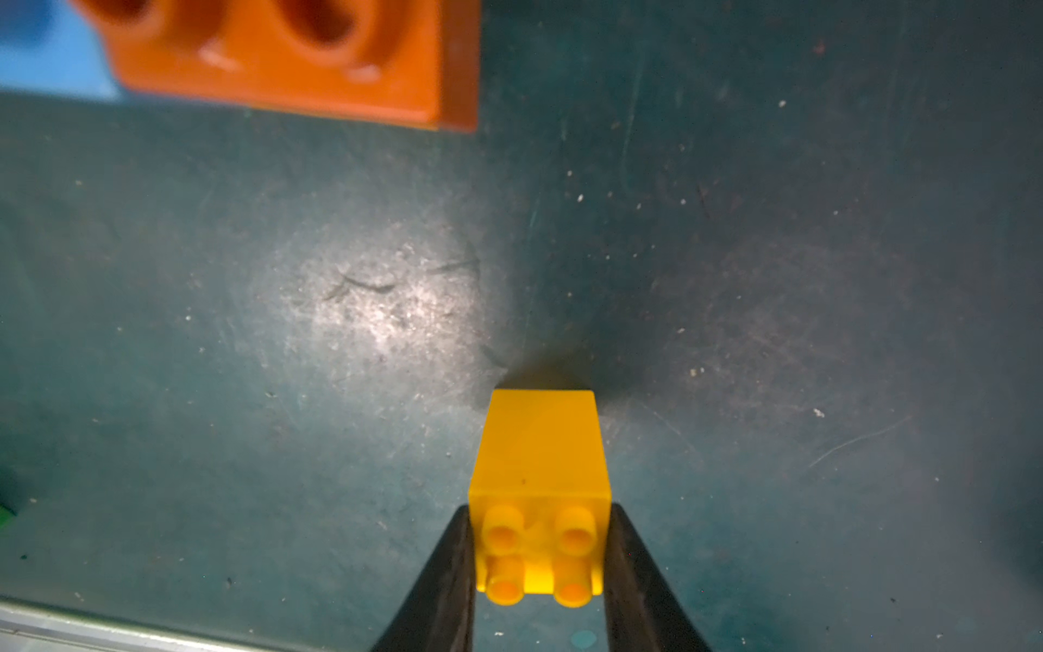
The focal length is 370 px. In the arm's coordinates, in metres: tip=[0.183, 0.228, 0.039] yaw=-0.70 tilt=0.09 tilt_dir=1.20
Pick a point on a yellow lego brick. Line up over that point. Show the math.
Yellow lego brick: pixel (541, 492)
Where the gripper would land: (531, 529)
Gap right in the image: about 0.003 m
Gap up in the image: about 0.020 m
Image right, in the arm's axes = (cos(yaw), sin(yaw)) = (cos(-0.70), sin(-0.70)) = (0.765, -0.644)
Image up, in the arm's axes = (-sin(yaw), cos(yaw)) = (0.644, 0.765)
Move = gap right * image right + gap up * image up = 0.003 * (0.765, -0.644) + 0.020 * (0.644, 0.765) = (0.015, 0.013) m
Goal = tip + move = (0.183, 0.228) + (0.015, 0.013) = (0.198, 0.241) m
Length of the move = sqrt(0.015^2 + 0.013^2) = 0.01985 m
Lined up before moving (within 0.02 m)? 0.01985 < 0.02, so yes
